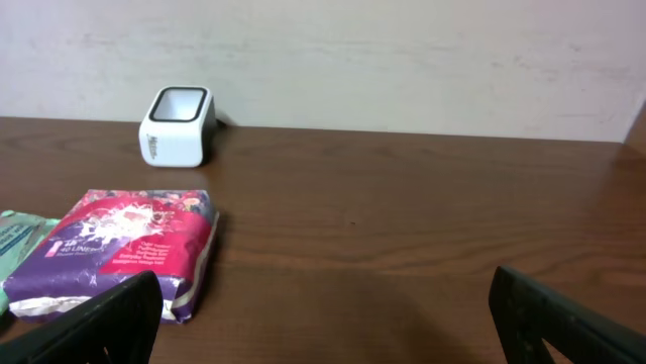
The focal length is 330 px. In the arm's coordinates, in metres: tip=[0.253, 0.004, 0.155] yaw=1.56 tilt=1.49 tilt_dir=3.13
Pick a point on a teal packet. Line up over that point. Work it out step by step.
Teal packet: pixel (25, 228)
Where the gripper would land: below the picture
Error right in the picture ≈ -0.280 m
Error up in the picture ≈ 0.178 m
Picture right, in the arm's axes = (cos(yaw), sin(yaw)) = (cos(1.56), sin(1.56)) = (0.011, 1.000)
Picture up, in the arm's axes = (-sin(yaw), cos(yaw)) = (-1.000, 0.011)
Move = error right × picture right + error up × picture up = -0.280 × (0.011, 1.000) + 0.178 × (-1.000, 0.011) = (-0.181, -0.278) m
New position = tip + move = (0.253, 0.004) + (-0.181, -0.278) = (0.072, -0.274) m
Distance to move = √((-0.181)² + (-0.278)²) = 0.332 m
Lined up before the move (within 0.02 m)? 0.332 ≥ 0.02, so no
